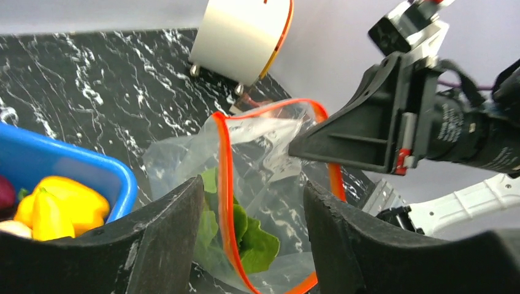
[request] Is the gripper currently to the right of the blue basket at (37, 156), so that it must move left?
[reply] Yes
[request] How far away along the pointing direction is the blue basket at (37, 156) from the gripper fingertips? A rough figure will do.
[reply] 4 in
